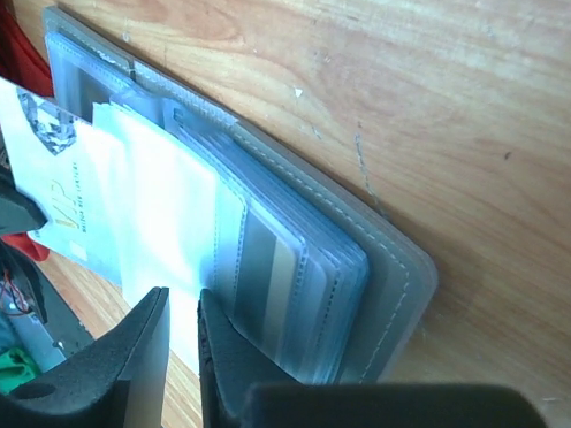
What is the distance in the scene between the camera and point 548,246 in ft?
0.270

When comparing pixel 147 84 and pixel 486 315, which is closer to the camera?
pixel 486 315

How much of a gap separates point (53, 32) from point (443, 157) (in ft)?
0.452

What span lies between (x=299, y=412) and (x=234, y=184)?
0.085m

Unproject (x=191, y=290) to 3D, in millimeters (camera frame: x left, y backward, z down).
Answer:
(29, -149, 24)

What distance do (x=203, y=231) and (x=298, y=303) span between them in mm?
35

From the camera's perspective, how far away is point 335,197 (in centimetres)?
10.4

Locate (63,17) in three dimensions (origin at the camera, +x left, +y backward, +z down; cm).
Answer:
(7.3, -15.6, -6.5)

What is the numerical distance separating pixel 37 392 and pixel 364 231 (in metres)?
0.066

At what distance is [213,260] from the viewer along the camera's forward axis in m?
0.133

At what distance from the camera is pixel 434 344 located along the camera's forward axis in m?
0.107

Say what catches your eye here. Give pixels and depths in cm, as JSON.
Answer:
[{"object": "holder", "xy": [317, 258], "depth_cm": 10.2}, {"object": "card", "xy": [62, 178], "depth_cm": 16.7}]

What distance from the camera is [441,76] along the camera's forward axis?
0.083 metres

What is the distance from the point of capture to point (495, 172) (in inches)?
3.27

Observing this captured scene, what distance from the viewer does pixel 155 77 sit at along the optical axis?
0.439 feet

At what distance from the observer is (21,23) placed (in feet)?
0.650

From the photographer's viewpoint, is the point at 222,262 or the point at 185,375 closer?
the point at 222,262
